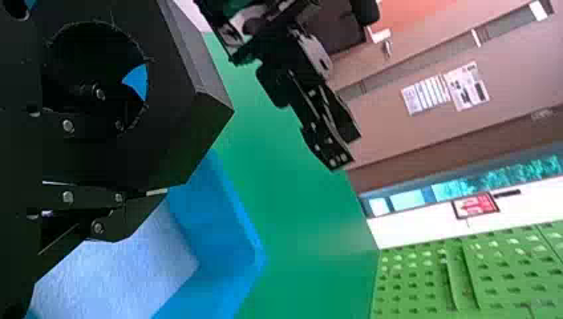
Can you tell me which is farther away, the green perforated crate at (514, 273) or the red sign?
the red sign
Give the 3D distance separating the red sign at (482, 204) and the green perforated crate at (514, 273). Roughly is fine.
approx. 599 millimeters
